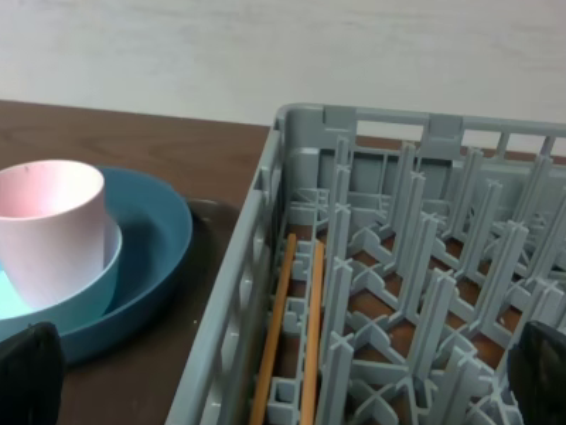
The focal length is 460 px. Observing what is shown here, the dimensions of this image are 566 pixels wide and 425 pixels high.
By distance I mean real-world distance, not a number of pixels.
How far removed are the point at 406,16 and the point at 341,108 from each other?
0.626ft

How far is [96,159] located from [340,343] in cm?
41.8

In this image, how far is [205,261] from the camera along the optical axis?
1.221 feet

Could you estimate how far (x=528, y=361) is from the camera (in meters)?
0.09

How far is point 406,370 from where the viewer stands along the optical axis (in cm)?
27.4

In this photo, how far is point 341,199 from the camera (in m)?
0.41

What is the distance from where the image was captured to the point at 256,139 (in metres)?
0.58

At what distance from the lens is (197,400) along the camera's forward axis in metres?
0.16

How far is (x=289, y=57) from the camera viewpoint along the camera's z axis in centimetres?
56.6

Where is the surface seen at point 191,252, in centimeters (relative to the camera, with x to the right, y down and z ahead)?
(-7.5, 3.3, 38.0)

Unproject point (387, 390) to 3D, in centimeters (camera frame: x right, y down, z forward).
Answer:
(5.8, 9.8, 25.8)

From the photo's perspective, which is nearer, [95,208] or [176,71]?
[95,208]

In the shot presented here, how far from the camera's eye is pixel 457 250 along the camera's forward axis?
1.307 ft

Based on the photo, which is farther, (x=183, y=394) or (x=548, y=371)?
(x=183, y=394)

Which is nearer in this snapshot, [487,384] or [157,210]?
[487,384]

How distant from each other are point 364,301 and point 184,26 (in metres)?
0.42

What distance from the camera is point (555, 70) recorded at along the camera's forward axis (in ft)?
1.73

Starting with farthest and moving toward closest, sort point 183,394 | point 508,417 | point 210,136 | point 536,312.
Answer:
1. point 210,136
2. point 536,312
3. point 508,417
4. point 183,394

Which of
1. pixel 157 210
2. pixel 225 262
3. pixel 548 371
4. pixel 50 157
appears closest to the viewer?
pixel 548 371

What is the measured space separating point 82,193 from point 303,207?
7.55 inches

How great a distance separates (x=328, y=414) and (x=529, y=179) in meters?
0.29

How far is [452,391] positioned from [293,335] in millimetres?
124

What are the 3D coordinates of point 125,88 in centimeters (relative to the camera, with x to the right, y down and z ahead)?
(-21.7, -17.0, 62.3)
